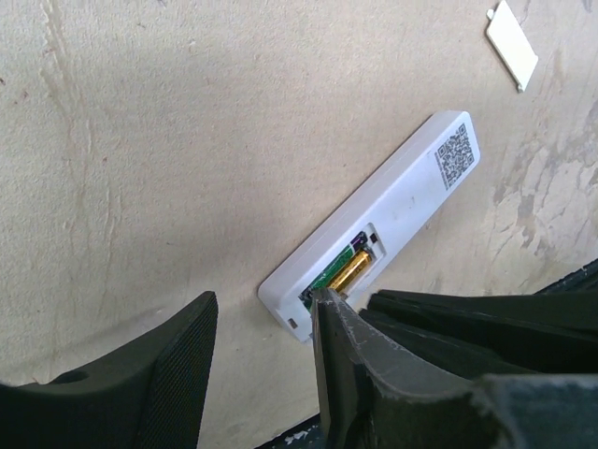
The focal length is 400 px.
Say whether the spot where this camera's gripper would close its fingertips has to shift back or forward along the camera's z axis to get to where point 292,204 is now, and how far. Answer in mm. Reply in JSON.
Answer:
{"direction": "forward", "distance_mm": 42}

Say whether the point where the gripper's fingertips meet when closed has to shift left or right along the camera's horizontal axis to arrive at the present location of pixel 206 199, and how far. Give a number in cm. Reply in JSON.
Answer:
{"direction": "left", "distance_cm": 2.7}

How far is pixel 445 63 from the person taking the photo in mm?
231

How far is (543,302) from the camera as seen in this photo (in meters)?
0.128

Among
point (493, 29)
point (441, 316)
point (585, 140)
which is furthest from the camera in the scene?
point (585, 140)

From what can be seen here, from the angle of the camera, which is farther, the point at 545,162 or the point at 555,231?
the point at 555,231

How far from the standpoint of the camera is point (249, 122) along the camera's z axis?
0.552 feet

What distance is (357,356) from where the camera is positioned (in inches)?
3.43

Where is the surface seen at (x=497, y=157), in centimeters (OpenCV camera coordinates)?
(13.9, -4.7, 28.3)

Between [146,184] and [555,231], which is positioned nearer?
[146,184]

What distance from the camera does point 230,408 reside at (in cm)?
19.4

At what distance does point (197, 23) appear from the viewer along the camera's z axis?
14.8cm

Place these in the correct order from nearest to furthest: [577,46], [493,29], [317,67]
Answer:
[317,67], [493,29], [577,46]

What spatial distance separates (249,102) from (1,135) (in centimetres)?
8.8

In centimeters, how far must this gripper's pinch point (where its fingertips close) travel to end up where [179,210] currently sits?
4.9

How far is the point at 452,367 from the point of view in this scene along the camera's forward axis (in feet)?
0.393

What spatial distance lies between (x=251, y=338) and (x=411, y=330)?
8.2cm

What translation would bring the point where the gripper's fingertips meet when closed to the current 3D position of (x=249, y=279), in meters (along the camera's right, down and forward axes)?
(-0.012, 0.000, 0.037)

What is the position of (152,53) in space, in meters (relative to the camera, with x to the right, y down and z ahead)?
(-0.052, -0.060, 0.141)

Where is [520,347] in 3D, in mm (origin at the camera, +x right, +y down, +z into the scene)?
(69, 38, 124)

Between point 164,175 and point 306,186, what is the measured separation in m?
0.068

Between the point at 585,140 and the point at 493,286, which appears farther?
the point at 585,140

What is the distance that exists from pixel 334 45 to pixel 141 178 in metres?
0.106

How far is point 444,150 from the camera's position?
8.37 inches

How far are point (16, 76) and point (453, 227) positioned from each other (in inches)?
9.73

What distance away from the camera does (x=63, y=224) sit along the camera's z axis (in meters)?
0.135

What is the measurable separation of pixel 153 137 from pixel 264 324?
101 millimetres
